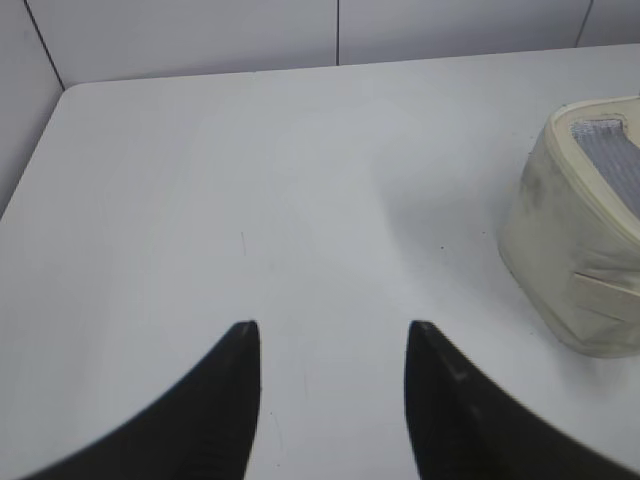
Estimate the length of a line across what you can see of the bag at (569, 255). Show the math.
Physical span ~ 18.7 cm
Endpoints: (569, 104), (569, 345)
Apparent span = 345 - 104 = 241 px
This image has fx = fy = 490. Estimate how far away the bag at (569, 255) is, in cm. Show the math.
Depth = focal length * physical span / apparent span = 490 * 18.7 / 241 = 38.0 cm
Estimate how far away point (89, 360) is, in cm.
39.5
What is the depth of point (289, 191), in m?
0.533
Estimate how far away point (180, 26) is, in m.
0.682
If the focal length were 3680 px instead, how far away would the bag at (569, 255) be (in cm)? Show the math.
Depth = focal length * physical span / apparent span = 3680 * 18.7 / 241 = 285.5 cm
